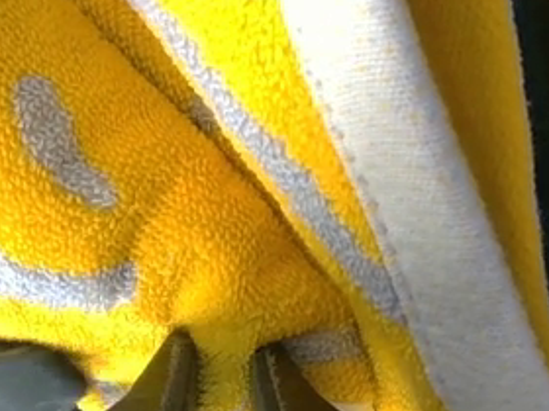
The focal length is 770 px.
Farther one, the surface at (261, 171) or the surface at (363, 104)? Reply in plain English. Looks like the surface at (261, 171).
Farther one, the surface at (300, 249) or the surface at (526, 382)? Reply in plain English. Looks like the surface at (300, 249).
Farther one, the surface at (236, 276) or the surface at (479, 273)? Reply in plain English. Looks like the surface at (236, 276).
